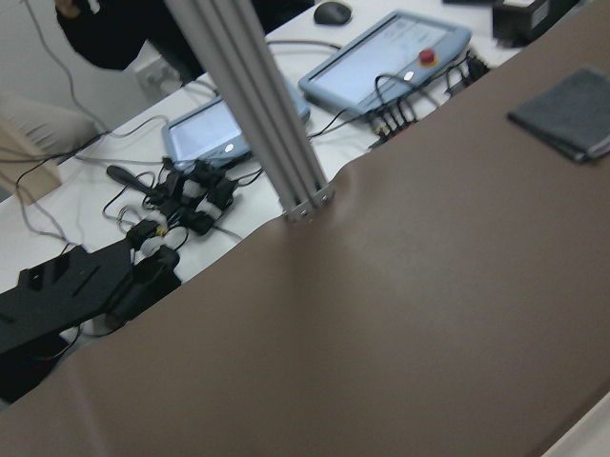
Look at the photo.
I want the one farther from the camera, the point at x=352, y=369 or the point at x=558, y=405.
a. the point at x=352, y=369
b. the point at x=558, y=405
a. the point at x=352, y=369
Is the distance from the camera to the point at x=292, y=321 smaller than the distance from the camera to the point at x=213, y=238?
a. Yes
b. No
a. Yes
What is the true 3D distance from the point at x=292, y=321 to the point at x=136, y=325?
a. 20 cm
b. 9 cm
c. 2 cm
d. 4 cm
a. 20 cm
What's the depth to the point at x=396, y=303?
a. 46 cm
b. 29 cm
a. 46 cm
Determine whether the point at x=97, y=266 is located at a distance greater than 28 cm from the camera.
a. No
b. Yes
b. Yes
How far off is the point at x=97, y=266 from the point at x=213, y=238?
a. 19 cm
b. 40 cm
a. 19 cm
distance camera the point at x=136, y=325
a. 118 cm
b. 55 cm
b. 55 cm
